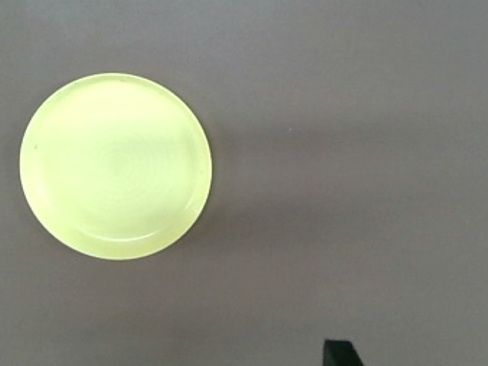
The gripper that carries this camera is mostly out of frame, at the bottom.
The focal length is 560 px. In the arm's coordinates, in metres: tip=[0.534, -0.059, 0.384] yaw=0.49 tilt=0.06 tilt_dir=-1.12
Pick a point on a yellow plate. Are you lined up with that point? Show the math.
Yellow plate: pixel (116, 167)
Spot straight below the gripper: (186, 141)
Error right in the picture ≈ -0.070 m
Error up in the picture ≈ -0.026 m
Picture right, in the arm's axes = (cos(yaw), sin(yaw)) = (cos(0.49), sin(0.49)) = (0.882, 0.471)
Picture up, in the arm's axes = (-sin(yaw), cos(yaw)) = (-0.471, 0.882)
Move = error right × picture right + error up × picture up = -0.070 × (0.882, 0.471) + (-0.026) × (-0.471, 0.882) = (-0.049, -0.056) m
New position = tip + move = (0.534, -0.059) + (-0.049, -0.056) = (0.485, -0.115) m
Length of the move = √((-0.049)² + (-0.056)²) = 0.074 m
Lined up (within 0.02 m)? 0.074 ≥ 0.02, so no
